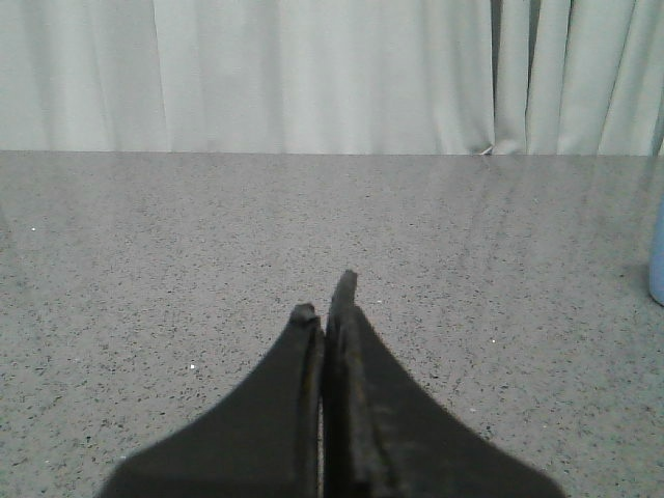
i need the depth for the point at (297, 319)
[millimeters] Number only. 114
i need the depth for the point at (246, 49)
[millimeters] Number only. 768
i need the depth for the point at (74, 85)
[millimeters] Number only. 786
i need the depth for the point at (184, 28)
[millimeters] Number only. 749
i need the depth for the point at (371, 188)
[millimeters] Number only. 702
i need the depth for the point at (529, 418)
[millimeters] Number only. 327
